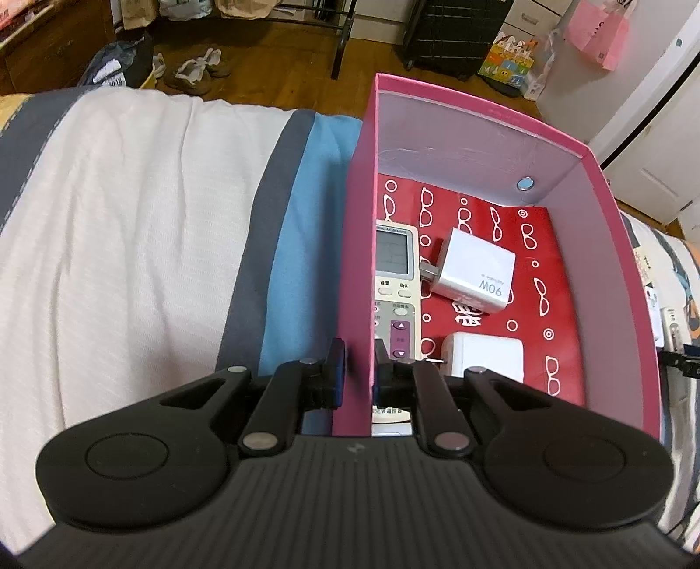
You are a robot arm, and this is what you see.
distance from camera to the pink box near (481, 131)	23.6 cm
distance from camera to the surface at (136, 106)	28.8 cm
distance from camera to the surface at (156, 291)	21.0 cm
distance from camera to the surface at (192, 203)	24.9 cm
